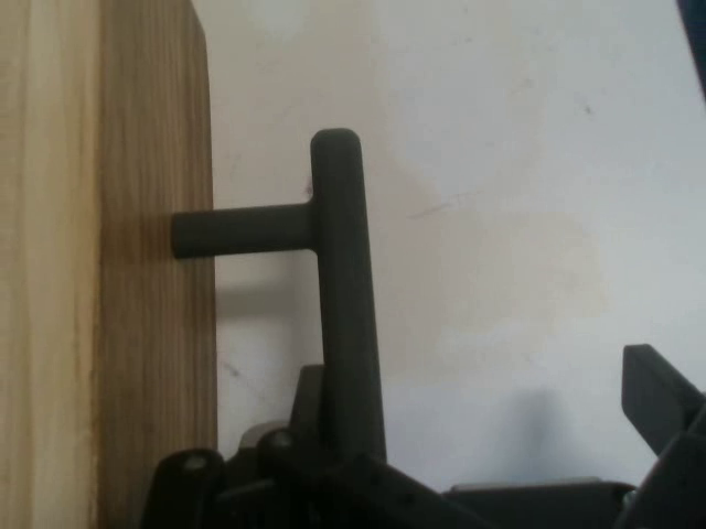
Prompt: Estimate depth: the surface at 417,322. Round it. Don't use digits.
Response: ten inches

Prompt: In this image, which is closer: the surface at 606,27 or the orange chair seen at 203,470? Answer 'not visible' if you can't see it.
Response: not visible

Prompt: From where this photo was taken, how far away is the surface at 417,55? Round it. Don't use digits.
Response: eleven inches

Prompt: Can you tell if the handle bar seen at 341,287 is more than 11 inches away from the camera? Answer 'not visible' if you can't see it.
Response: nope

